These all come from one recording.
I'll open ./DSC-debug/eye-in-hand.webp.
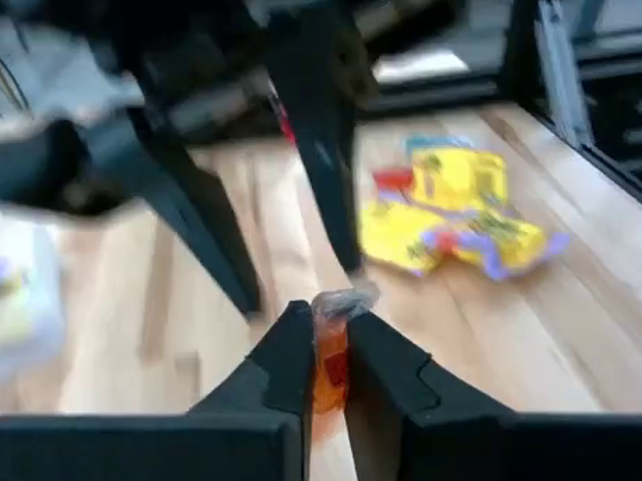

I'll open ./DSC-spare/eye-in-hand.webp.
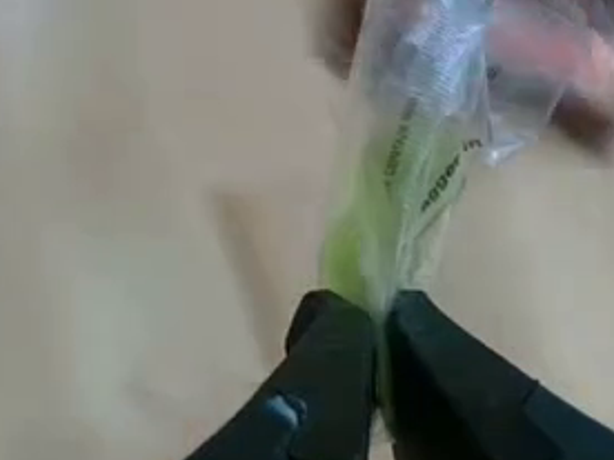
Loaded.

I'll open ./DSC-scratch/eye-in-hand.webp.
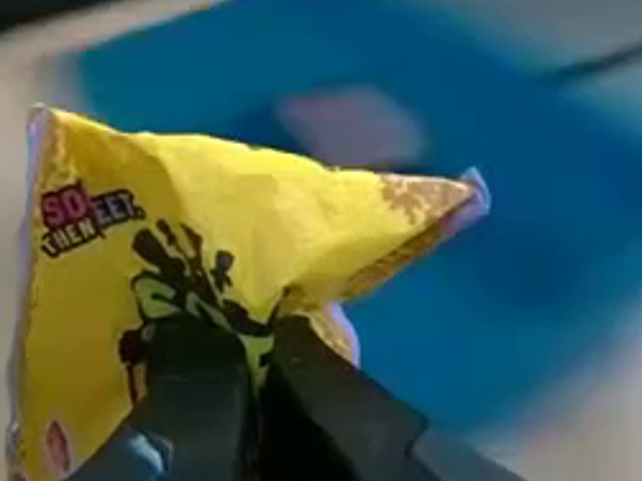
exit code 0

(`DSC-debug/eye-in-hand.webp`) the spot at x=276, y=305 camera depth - 324 millimeters
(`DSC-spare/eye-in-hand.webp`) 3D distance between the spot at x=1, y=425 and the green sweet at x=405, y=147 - 140 millimeters
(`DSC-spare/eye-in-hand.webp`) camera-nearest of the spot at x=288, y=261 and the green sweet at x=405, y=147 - the green sweet at x=405, y=147
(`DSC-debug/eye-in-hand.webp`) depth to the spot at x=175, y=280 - 346 millimeters
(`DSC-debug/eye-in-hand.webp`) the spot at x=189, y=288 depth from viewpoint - 339 millimeters
